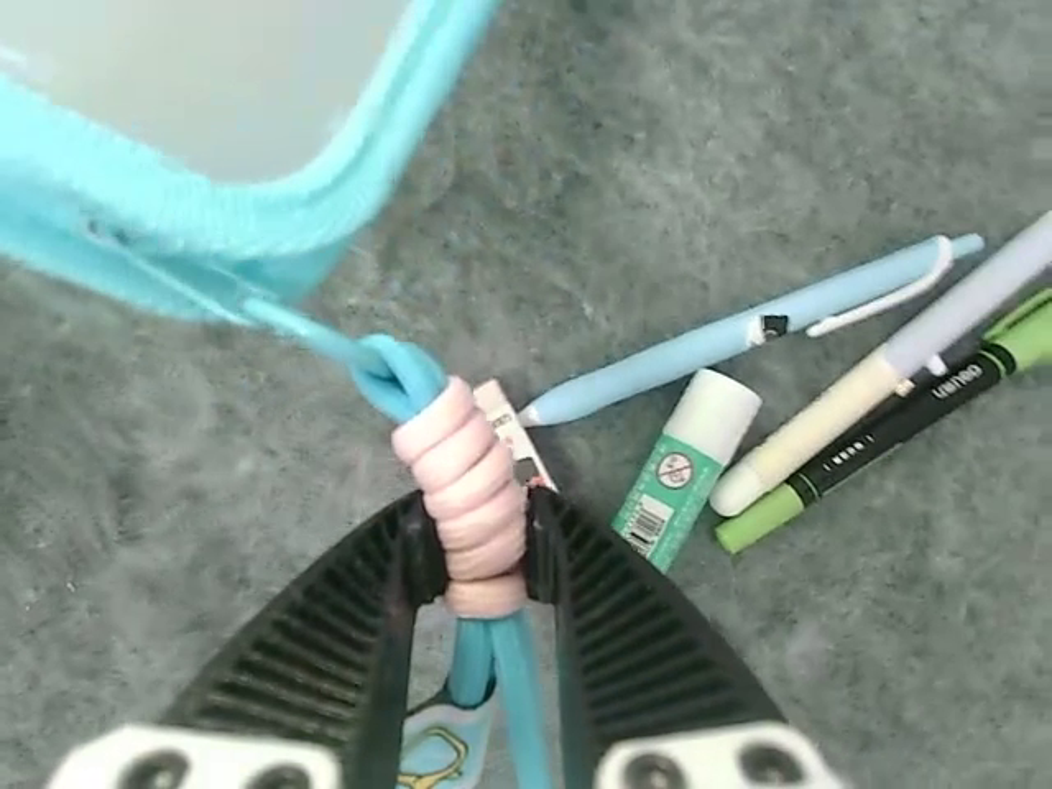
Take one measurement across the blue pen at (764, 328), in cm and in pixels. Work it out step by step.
True size ~ 15.6 cm
Opposite edges: (521, 422), (983, 245)
Size in pixels = sqrt((983 - 521)**2 + (422 - 245)**2) = 495 px
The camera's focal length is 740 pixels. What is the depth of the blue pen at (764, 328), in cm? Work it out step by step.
Distance = focal length * true size / size in pixels = 740 * 15.6 / 495 = 23.3 cm
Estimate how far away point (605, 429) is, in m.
0.22
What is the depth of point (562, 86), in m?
0.23
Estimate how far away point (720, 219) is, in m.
0.23
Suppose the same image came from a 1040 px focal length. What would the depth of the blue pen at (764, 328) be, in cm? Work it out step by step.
Distance = focal length * true size / size in pixels = 1040 * 15.6 / 495 = 32.8 cm
